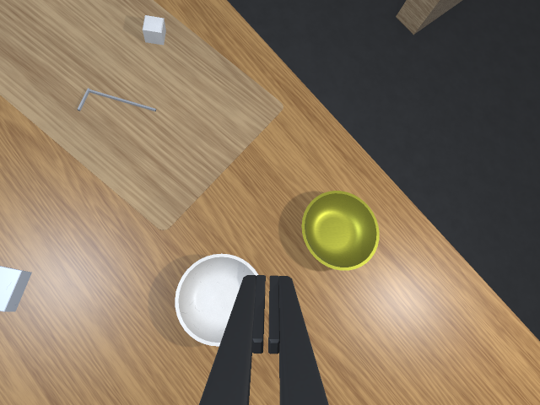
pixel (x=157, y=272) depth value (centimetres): 31.8
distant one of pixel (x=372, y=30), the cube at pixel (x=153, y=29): pixel (x=372, y=30)
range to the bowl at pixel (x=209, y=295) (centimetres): 31.6
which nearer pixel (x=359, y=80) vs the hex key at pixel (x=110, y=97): hex key at pixel (x=110, y=97)
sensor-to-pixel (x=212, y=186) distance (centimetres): 35.2
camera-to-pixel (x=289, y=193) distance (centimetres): 36.5
